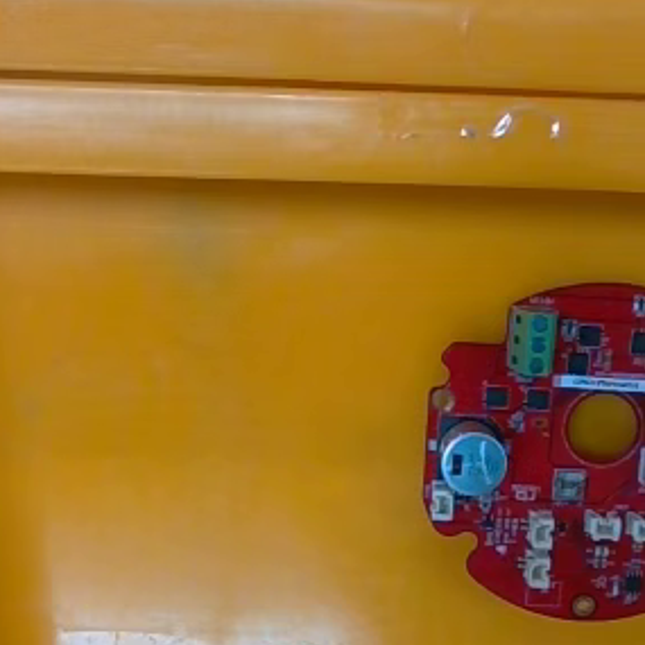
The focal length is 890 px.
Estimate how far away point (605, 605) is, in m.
0.242
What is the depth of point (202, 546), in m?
0.251
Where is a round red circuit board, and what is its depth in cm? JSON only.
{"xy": [594, 449], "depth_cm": 23.4}
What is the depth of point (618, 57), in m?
0.145
